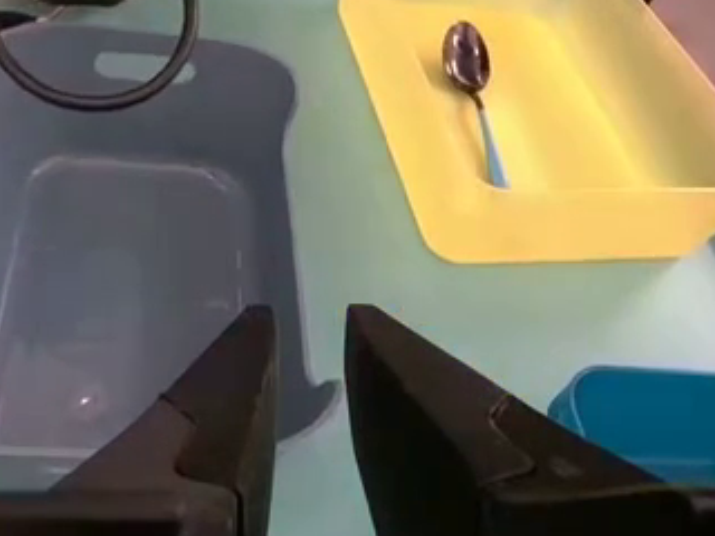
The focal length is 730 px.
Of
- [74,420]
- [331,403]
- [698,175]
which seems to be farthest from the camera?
[698,175]

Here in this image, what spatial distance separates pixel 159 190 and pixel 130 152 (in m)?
0.026

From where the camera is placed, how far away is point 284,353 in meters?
0.296

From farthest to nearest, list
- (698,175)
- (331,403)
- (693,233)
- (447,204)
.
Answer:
(698,175), (693,233), (447,204), (331,403)

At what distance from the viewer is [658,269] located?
43.8 cm

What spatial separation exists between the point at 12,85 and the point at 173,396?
29.0 centimetres

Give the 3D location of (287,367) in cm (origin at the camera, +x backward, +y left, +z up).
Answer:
(-29.1, 2.9, -3.9)

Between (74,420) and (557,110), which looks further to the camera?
(557,110)

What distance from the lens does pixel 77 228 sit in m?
0.339

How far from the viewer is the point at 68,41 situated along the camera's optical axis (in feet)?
1.036

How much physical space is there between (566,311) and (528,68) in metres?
0.211

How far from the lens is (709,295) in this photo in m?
0.437

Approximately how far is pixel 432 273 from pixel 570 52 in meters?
0.256

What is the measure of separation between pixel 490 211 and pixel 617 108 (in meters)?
0.208

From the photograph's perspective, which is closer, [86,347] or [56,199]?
[86,347]

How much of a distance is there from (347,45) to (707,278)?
0.862 ft

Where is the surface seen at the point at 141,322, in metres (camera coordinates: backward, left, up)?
(-0.321, 0.098, -0.025)

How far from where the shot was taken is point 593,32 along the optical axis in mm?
540

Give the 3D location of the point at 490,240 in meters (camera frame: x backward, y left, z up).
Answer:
(-0.386, -0.067, 0.015)

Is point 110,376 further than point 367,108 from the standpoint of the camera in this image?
No

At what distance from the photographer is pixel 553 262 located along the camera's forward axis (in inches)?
16.52

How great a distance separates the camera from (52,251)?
32.8 cm

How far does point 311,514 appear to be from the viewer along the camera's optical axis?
0.974ft
